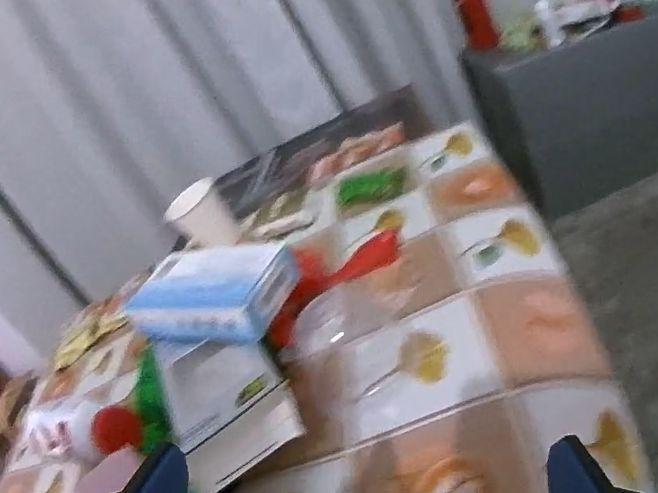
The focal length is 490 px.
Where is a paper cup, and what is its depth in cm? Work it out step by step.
Location: (197, 212)
Edges: (181, 232), (227, 206)
Apparent size = √((227 − 181)² + (232 − 206)²) = 53 px
Actual size ≈ 6.5 cm
Distance from the camera = focal length × actual size ÷ apparent size = 490 × 6.5 ÷ 53 = 60.1 cm
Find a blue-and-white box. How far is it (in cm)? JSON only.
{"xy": [227, 295], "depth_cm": 31.0}
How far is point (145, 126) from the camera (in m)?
1.111
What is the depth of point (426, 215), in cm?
44.4
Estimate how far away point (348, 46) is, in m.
0.990
